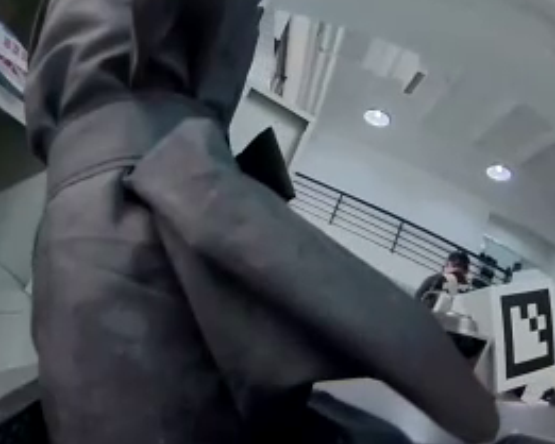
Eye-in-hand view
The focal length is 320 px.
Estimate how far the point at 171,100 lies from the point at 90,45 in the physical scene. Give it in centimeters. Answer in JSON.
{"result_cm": 3.7}
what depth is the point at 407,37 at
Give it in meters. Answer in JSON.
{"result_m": 1.747}
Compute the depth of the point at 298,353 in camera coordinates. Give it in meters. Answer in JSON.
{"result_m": 0.088}
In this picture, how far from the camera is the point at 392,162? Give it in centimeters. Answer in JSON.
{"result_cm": 711.2}
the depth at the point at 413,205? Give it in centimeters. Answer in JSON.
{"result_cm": 729.7}
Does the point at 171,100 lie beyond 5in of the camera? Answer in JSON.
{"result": false}
